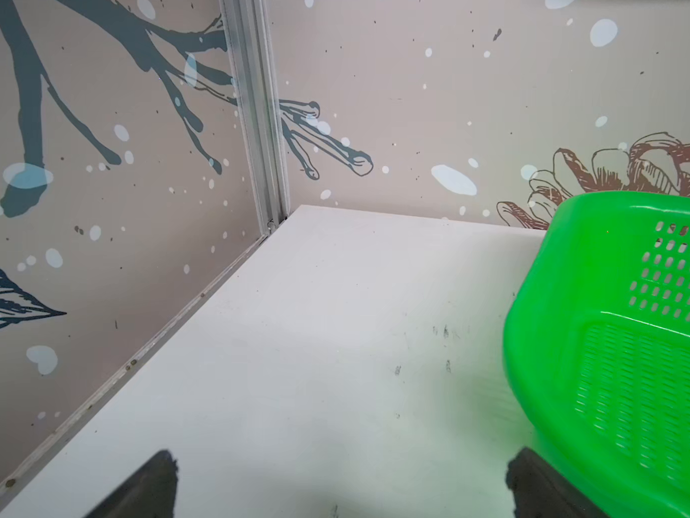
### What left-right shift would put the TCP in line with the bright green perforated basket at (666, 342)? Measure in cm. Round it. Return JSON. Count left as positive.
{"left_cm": -27}

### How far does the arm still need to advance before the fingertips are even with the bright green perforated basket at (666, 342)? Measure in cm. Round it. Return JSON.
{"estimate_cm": 16}

